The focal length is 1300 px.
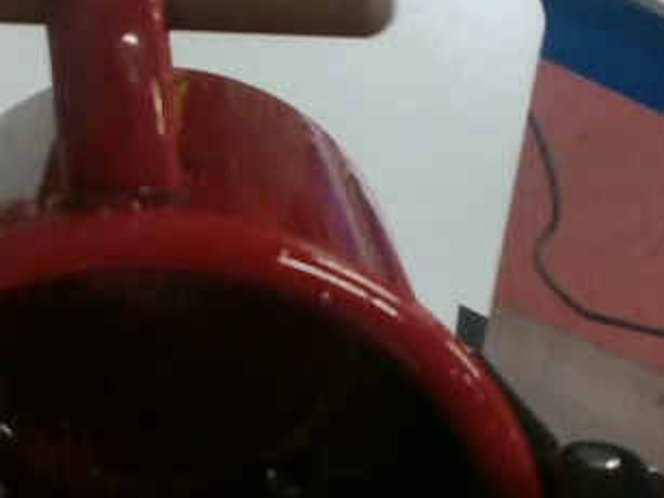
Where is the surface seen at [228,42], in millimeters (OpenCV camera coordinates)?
(-44, -88, 554)

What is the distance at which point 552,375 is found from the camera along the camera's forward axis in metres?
1.31

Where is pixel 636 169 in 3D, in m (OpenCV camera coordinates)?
(0.252, -0.066, 1.112)

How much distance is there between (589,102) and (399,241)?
1.788 feet

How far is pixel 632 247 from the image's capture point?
3.951 feet

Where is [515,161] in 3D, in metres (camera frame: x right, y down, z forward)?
(0.082, -0.040, 0.597)

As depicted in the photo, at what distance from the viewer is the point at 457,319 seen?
0.54 m

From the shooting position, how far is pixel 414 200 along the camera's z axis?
0.56m

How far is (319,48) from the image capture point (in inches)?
22.60

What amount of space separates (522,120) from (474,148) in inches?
1.41

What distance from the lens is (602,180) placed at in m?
1.13

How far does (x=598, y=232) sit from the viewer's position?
1195 millimetres

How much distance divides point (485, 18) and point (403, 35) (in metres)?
0.05

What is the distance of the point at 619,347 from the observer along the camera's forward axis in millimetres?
1351

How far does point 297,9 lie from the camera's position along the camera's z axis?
0.16m
